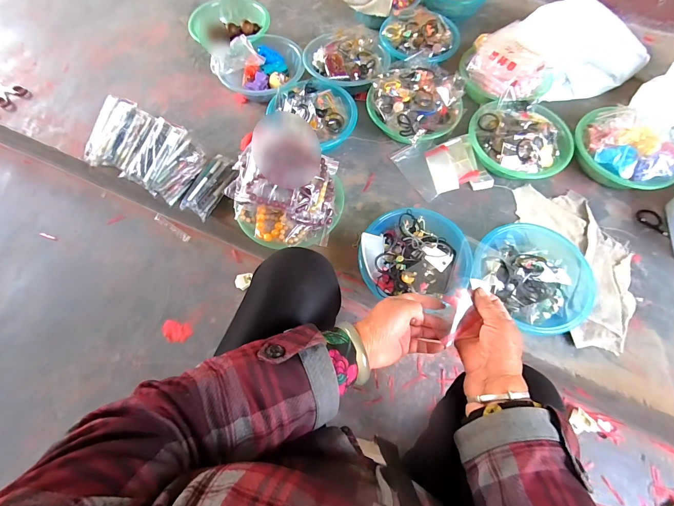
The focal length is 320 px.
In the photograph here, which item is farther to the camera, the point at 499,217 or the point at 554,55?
the point at 554,55

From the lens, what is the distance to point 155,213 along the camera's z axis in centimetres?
96.5

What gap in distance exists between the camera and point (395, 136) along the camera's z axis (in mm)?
781

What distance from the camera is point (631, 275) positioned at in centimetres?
69.9

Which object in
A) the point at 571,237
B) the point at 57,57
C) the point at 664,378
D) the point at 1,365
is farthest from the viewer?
the point at 57,57

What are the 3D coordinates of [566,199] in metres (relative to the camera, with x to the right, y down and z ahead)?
(0.561, -0.130, 0.770)

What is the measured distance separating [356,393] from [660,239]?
80.8 cm

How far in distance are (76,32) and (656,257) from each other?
67.79 inches

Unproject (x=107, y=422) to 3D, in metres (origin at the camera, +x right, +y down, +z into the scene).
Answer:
(-0.179, 0.132, 0.246)

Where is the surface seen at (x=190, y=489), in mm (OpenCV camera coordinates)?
(-98, 158, 210)

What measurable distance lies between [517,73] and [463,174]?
10.82 inches

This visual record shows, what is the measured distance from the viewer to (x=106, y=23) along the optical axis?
1005 millimetres

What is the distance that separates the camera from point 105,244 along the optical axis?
979mm

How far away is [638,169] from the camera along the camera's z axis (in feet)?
2.34

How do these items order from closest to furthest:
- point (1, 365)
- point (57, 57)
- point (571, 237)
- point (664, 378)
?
point (664, 378), point (571, 237), point (1, 365), point (57, 57)

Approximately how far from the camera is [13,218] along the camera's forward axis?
0.98 m

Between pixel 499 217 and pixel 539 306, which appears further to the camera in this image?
pixel 499 217

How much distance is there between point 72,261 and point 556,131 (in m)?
1.38

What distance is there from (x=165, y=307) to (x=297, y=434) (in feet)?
2.30

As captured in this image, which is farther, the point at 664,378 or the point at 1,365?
the point at 1,365

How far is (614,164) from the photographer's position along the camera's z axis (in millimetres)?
725

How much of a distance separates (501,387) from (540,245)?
46.8cm

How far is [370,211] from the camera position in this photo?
755mm
